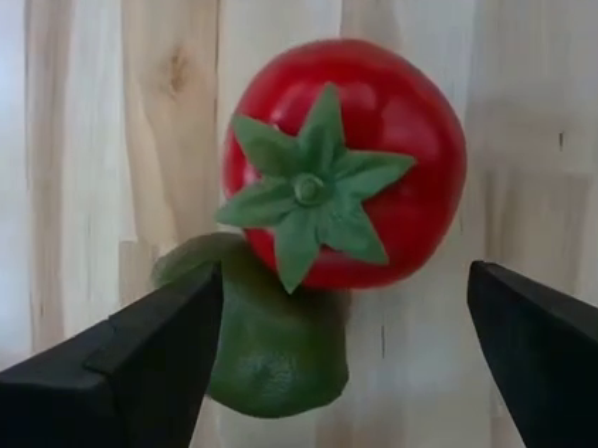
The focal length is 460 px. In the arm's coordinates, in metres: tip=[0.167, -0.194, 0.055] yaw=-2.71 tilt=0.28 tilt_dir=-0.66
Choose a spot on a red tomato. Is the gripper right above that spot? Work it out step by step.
Red tomato: at (345, 169)
Where the gripper would land: (349, 272)
Gap right in the image ≈ -0.001 m
Gap up in the image ≈ 0.026 m
Image right, in the arm's axes = (cos(yaw), sin(yaw)) = (cos(-2.71), sin(-2.71)) = (-0.908, -0.418)
Image up, in the arm's axes = (-sin(yaw), cos(yaw)) = (0.418, -0.908)
Move = gap right × image right + gap up × image up = -0.001 × (-0.908, -0.418) + 0.026 × (0.418, -0.908) = (0.012, -0.023) m
New position = tip + move = (0.167, -0.194) + (0.012, -0.023) = (0.179, -0.217) m
Distance to move = √(0.012² + (-0.023)²) = 0.026 m
Lined up (within 0.02 m)? 0.026 ≥ 0.02, so no
